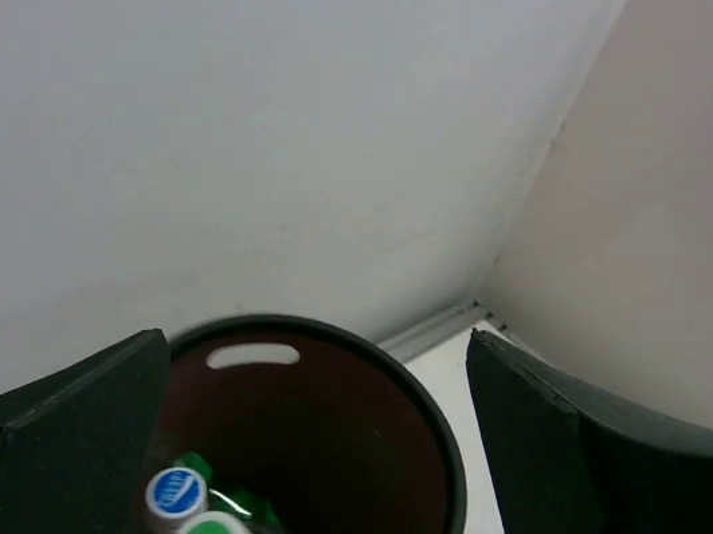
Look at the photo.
How far is pixel (552, 42) from where the picture was taken?
0.594 m
Is pixel (471, 317) nearer than 0.66 m to the camera or not? (yes/no)
No
how far is it pixel (670, 348) to pixel (471, 317)
0.273 m
How much further away from here is the bin at pixel (431, 417) than the blue-capped bottle at pixel (176, 495)?
0.054 m
Compare the depth of pixel (670, 348) and pixel (322, 36). Which is farther?
Pixel (670, 348)
Find out if pixel (625, 24) is farther than 0.3 m from the camera
(yes/no)
Yes
